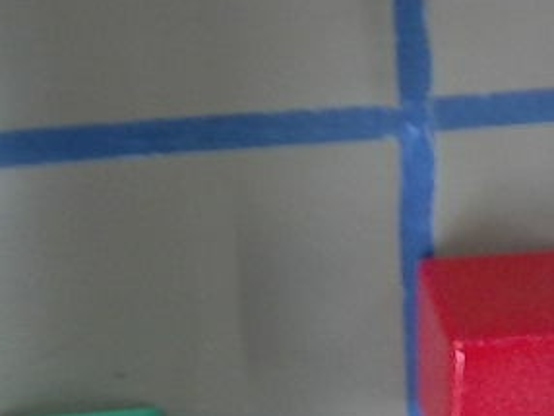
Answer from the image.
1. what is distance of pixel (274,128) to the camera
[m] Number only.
0.244
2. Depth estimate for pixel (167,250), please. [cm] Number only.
25.7
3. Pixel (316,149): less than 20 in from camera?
Yes.
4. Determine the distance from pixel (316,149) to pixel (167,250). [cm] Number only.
5.0
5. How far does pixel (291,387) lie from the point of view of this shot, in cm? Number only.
27.4
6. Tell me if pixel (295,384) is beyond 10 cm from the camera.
Yes.
